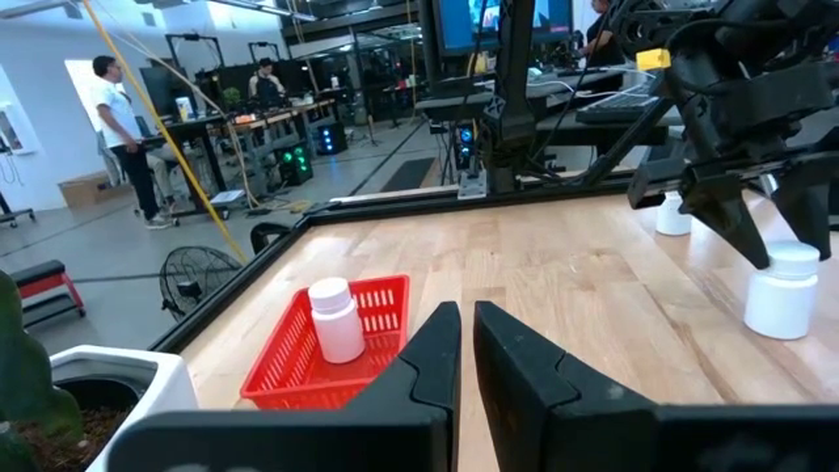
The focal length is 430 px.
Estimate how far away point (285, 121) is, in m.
4.423
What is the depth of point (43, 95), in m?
4.388
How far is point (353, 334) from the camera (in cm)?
38.2
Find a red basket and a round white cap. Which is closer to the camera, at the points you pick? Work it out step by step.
Red basket: at (324, 386), depth ≈ 27.6 cm
Round white cap: at (793, 256), depth ≈ 30.9 cm
Compare the depths: 27.6 < 30.9
Closer to the camera: red basket
